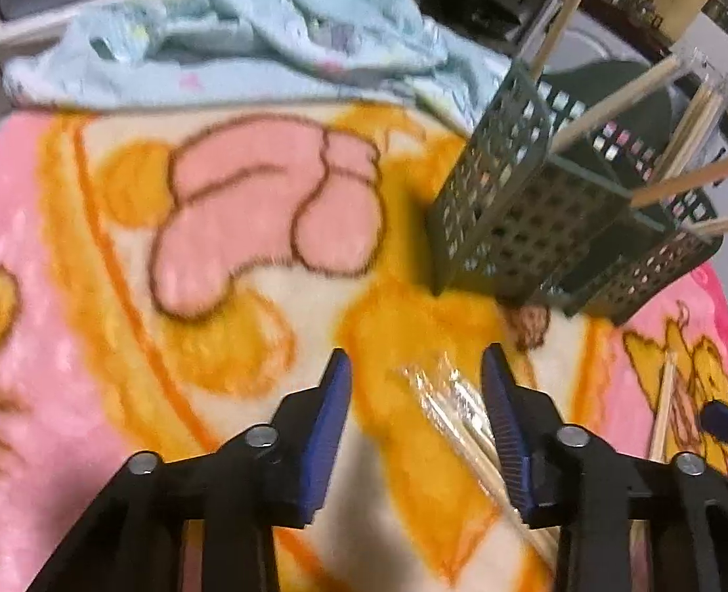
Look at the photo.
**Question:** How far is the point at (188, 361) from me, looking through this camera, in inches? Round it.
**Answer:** 7 inches.

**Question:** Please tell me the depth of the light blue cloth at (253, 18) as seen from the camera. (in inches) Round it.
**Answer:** 11 inches.

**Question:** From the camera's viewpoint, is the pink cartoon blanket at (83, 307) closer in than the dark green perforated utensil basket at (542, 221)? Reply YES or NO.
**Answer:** YES.

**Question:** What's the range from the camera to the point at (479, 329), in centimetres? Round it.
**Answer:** 23 centimetres.

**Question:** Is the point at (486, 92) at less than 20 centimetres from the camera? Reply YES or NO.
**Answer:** NO.

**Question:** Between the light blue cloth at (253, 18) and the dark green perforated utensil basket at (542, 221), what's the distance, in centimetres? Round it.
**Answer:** 28 centimetres.

